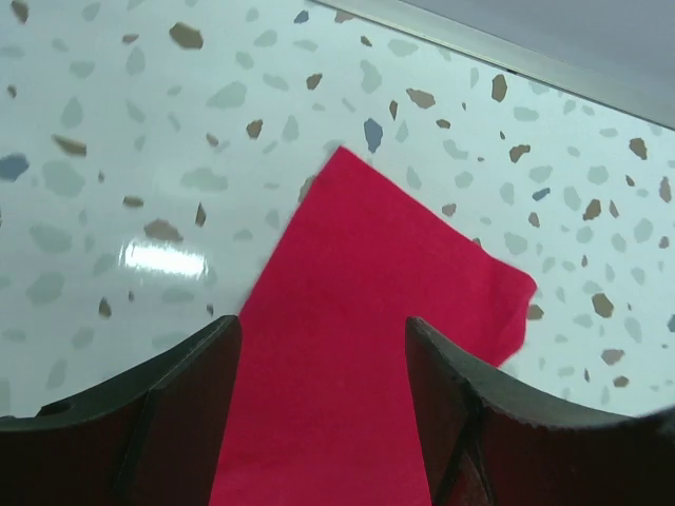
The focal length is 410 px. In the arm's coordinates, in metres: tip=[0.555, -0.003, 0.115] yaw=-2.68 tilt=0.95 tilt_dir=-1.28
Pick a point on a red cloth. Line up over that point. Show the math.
Red cloth: at (322, 432)
Spot straight below the gripper: (290, 311)
Gap right in the image ≈ 0.019 m
Gap up in the image ≈ -0.071 m
Image right, in the arm's axes = (cos(yaw), sin(yaw)) = (cos(-2.68), sin(-2.68)) = (-0.895, -0.445)
Image up, in the arm's axes = (-sin(yaw), cos(yaw)) = (0.445, -0.895)
Move = gap right · image right + gap up · image up = 0.019 · (-0.895, -0.445) + (-0.071) · (0.445, -0.895) = (-0.049, 0.055) m
Goal = tip + move = (0.555, -0.003) + (-0.049, 0.055) = (0.506, 0.052) m
Distance to move = √((-0.049)² + 0.055²) = 0.074 m
Lined up before the move (within 0.02 m)? 0.074 ≥ 0.02, so no
